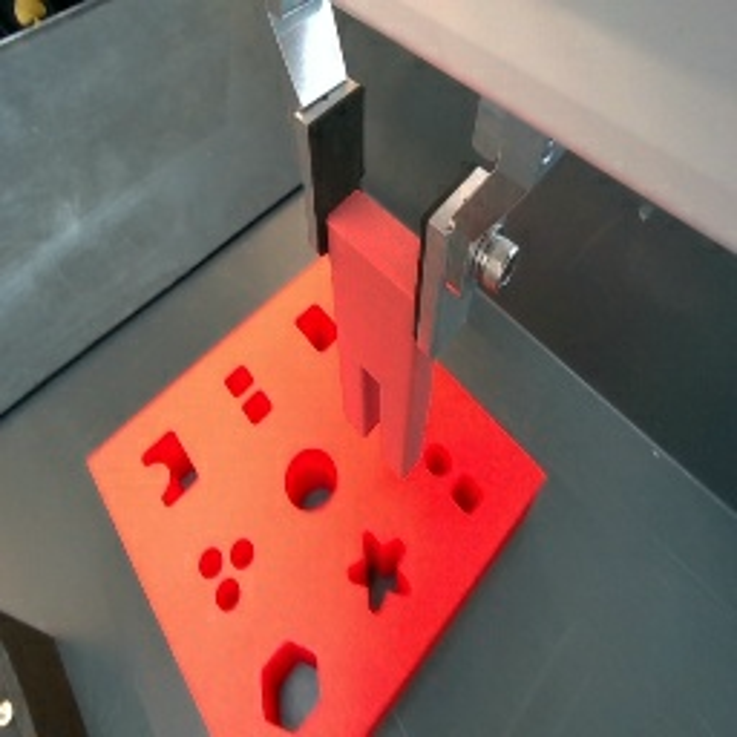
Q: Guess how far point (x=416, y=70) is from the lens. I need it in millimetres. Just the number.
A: 388
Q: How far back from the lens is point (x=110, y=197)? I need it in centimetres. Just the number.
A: 43
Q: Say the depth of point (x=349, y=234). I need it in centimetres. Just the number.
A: 14
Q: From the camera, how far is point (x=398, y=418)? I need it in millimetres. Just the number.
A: 178
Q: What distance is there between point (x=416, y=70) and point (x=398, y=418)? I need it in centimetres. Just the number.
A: 30
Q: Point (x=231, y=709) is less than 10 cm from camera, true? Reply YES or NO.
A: NO
